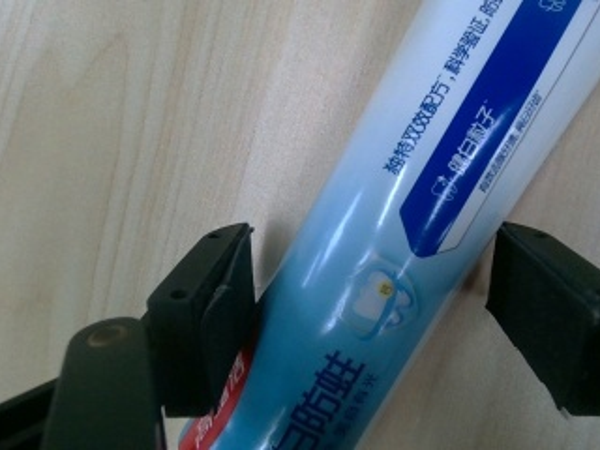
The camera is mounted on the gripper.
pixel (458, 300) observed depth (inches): 4.4
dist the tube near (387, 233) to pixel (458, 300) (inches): 1.8
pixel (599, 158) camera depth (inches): 4.1
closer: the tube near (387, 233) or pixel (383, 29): tube near (387, 233)
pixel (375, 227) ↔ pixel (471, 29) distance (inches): 1.9
